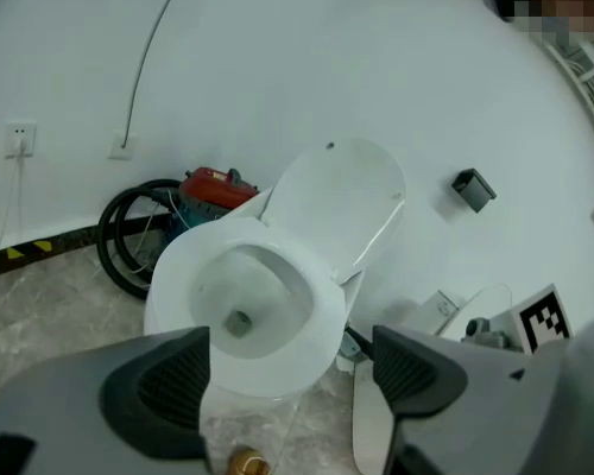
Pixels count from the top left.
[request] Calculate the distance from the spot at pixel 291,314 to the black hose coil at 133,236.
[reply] roughly 74.4 cm
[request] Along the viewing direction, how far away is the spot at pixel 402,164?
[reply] roughly 71.6 cm
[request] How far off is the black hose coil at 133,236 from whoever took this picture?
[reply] roughly 61.7 cm
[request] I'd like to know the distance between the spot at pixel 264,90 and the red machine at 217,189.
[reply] roughly 63.5 cm
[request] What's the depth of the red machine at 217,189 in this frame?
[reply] roughly 59.3 cm
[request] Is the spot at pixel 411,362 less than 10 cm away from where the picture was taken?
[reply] yes
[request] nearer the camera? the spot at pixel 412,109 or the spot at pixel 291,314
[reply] the spot at pixel 291,314
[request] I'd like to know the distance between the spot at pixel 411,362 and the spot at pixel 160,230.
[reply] roughly 99.8 cm
